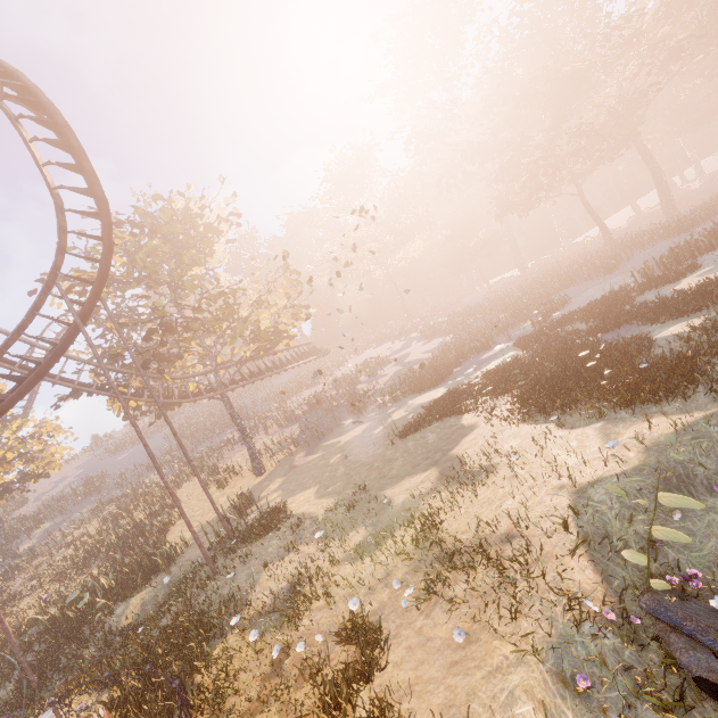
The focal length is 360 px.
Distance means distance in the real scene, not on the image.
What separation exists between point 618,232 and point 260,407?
61.2 m

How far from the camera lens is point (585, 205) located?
4296 centimetres

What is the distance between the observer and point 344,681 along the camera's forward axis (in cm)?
577

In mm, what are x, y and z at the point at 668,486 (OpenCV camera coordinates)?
(5279, 2174, 6253)

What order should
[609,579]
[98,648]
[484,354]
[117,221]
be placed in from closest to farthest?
[609,579] < [98,648] < [117,221] < [484,354]

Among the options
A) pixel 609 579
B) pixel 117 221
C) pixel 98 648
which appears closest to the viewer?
pixel 609 579

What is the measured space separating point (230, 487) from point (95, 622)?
11499 mm

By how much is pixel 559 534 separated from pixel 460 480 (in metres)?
4.32

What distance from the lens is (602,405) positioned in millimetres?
9100

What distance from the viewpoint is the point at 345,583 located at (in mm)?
8876

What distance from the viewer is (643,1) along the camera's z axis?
5225 centimetres

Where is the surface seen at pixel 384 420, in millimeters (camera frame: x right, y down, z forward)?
(1573, 3886, 23074)

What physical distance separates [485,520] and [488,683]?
304 centimetres

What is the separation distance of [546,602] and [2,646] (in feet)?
76.4

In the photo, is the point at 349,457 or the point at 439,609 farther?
the point at 349,457

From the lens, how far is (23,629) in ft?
56.1

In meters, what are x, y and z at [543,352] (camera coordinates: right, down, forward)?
(8.91, -0.33, 17.67)

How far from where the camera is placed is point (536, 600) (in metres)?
5.53

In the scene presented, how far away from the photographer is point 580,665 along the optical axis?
466cm

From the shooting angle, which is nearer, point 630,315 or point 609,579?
point 609,579

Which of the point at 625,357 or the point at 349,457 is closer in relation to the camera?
the point at 625,357

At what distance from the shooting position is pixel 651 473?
252 inches

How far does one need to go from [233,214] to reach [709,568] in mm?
29848
